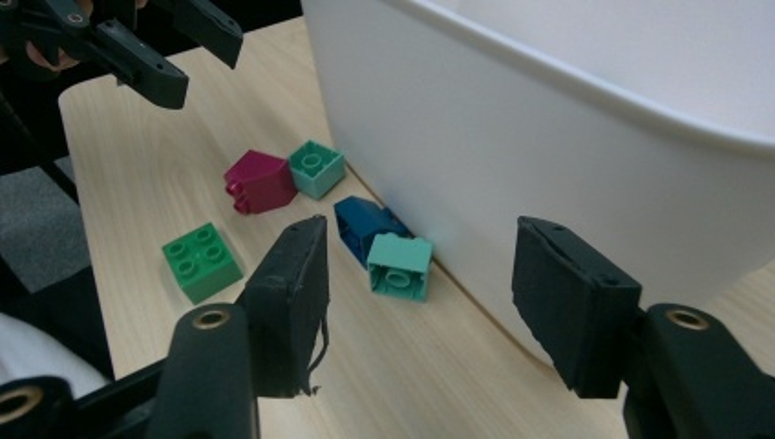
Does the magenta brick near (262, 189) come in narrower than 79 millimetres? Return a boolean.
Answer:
true
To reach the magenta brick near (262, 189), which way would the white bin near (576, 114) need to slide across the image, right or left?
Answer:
left
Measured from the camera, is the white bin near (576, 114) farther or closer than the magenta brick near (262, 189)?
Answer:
closer
